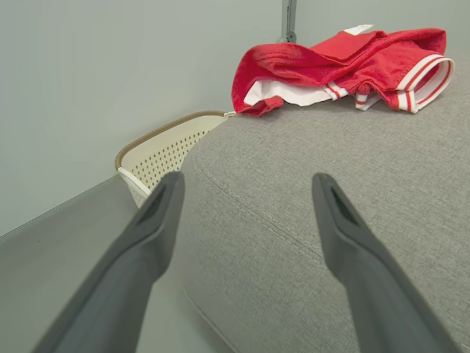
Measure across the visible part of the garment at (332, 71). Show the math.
Real size ≈ 23.6 cm
Edges: (235, 74), (452, 69)
Size in pixels = √((452 − 235)² + (74 − 69)²) = 217 px
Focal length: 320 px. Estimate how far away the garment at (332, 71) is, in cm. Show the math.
Depth = focal length × real size / size in pixels = 320 × 23.6 / 217 = 34.8 cm
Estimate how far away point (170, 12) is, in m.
0.654
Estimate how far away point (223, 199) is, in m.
0.299
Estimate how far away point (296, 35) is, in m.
1.027
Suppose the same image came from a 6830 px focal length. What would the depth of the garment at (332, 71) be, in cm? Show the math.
Depth = focal length × real size / size in pixels = 6830 × 23.6 / 217 = 742.8 cm
